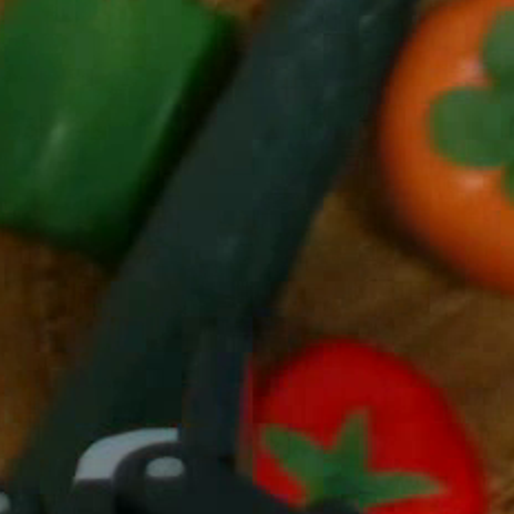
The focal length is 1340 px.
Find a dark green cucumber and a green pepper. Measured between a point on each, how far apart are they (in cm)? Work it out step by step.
Dark green cucumber: at (207, 266), depth ≈ 31.6 cm
Green pepper: at (98, 76), depth ≈ 35.3 cm
Gap in the image plane ≈ 5.8 cm
Depth gap = 35.3 − 31.6 = 3.7 cm
Total distance = √(gap in the image plane² + depth gap²) = √(5.8² + 3.7²) = 6.9 cm
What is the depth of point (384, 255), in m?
0.40
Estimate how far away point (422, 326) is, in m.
0.40
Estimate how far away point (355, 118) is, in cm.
33.9
